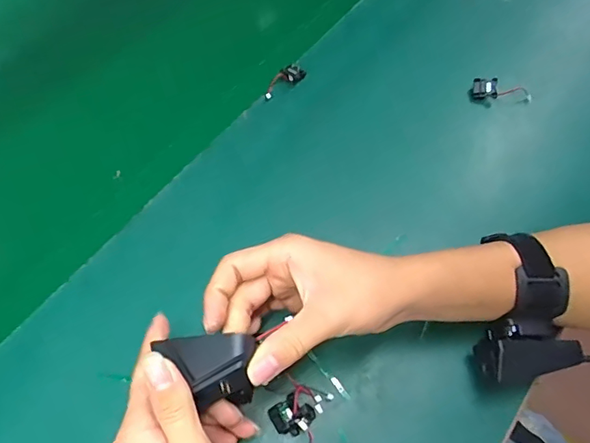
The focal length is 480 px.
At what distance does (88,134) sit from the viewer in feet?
2.758

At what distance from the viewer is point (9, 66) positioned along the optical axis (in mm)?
757

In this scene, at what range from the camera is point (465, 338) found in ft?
1.219

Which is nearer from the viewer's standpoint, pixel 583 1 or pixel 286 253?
pixel 286 253

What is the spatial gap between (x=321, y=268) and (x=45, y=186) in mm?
705

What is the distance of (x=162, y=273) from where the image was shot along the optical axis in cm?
44.0

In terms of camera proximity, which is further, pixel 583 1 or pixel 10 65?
pixel 583 1

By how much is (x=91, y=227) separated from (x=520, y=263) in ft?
2.510

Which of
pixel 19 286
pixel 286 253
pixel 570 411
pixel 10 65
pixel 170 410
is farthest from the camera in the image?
pixel 19 286

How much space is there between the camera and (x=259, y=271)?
30.9 cm

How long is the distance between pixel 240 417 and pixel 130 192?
67.9cm

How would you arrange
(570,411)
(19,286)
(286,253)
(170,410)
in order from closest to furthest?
(170,410) → (286,253) → (570,411) → (19,286)

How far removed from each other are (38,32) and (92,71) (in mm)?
93

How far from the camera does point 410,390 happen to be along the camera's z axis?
0.368 m

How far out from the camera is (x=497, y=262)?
32.6cm

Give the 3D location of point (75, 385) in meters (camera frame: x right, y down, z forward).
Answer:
(-0.170, 0.126, 0.374)

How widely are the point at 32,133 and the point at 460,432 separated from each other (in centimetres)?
78.2

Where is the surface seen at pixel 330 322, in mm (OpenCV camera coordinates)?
(21, 60, 289)

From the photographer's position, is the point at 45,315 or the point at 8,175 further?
the point at 8,175

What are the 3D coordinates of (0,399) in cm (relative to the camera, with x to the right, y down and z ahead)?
(-22.2, 13.4, 36.6)

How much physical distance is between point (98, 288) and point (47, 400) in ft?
0.300

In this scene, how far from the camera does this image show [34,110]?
799 mm

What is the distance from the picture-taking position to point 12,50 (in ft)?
2.462
